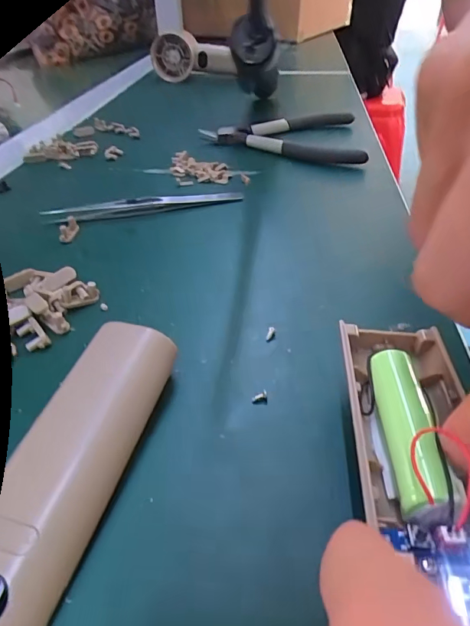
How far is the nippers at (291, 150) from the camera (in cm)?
39.5
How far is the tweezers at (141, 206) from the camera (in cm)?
28.2
